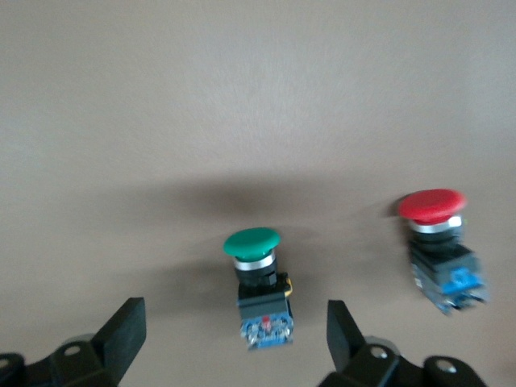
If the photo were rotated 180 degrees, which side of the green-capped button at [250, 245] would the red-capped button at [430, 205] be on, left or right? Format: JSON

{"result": "left"}

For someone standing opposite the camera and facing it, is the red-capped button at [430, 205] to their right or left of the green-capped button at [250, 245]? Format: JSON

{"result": "left"}

